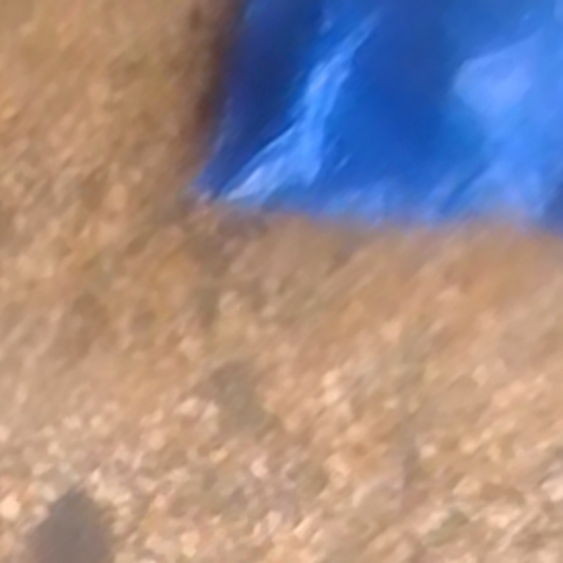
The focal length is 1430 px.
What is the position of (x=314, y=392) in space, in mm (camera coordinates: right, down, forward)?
(21, 70, 900)

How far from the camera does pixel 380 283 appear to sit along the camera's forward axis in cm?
92.1

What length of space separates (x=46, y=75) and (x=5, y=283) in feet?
0.469

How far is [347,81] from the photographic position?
36.13 inches

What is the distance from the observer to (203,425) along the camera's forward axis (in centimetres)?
89.2

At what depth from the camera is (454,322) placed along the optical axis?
3.034ft

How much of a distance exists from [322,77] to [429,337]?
17.6 centimetres

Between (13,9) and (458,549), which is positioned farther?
(13,9)

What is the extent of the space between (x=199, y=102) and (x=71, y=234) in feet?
0.398

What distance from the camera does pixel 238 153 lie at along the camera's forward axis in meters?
0.921

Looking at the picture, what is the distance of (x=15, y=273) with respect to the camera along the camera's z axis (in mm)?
924

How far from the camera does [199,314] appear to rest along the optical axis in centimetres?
91.1

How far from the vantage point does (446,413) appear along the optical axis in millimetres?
906

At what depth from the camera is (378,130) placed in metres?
0.923

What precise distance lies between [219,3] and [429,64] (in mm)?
156

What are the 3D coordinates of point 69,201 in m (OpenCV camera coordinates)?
(-0.139, -0.052, 0.940)

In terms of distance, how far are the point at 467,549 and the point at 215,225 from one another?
258mm

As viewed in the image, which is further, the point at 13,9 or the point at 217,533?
the point at 13,9

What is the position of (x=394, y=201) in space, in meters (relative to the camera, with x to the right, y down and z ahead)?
(0.072, -0.051, 0.930)

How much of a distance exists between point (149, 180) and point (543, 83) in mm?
255
